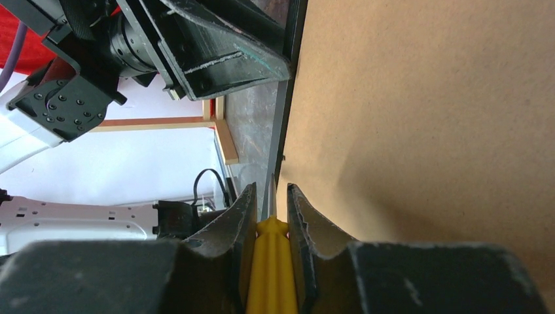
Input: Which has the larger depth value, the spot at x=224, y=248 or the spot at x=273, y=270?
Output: spot at x=273, y=270
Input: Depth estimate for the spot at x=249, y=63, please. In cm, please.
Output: 19.3
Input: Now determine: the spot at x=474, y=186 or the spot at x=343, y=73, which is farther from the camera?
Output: spot at x=343, y=73
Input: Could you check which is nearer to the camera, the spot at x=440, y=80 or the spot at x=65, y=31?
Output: spot at x=440, y=80
